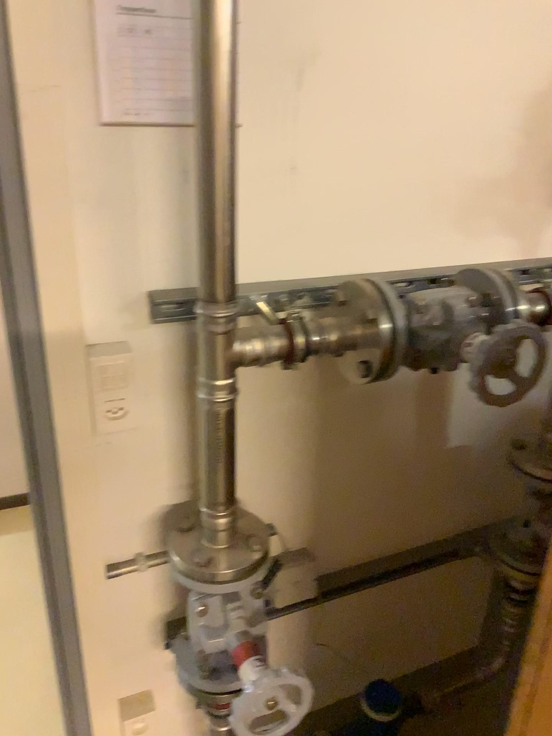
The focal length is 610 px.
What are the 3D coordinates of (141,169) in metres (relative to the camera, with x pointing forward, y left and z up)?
(0.92, 0.20, 0.28)

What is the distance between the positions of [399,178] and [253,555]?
0.70 metres

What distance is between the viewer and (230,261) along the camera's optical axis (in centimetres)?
80

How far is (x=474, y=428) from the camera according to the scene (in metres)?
1.43

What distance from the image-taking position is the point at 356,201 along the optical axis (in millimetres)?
1083

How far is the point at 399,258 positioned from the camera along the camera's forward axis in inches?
45.6

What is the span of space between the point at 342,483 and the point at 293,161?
68 cm

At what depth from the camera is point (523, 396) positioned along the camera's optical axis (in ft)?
4.70

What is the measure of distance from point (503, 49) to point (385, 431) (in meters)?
0.76

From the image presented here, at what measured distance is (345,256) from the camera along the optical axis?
1112 mm

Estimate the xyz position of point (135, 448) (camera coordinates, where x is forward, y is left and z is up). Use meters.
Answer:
(1.08, 0.25, -0.16)

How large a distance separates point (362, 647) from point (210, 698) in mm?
646

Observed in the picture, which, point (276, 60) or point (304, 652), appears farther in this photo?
point (304, 652)

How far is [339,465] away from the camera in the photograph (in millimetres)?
1297

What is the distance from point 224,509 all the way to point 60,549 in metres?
0.33

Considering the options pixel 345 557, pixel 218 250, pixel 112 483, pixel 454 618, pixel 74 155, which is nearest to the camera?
pixel 218 250

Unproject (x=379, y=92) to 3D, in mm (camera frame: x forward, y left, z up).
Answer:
(1020, -174, 446)

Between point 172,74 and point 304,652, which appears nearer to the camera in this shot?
point 172,74

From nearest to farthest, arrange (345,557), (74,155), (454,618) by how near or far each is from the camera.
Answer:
(74,155) → (345,557) → (454,618)

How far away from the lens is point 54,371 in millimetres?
937

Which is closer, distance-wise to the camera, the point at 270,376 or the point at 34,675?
the point at 270,376

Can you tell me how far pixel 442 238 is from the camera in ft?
3.90

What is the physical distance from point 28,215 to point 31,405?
0.31 m
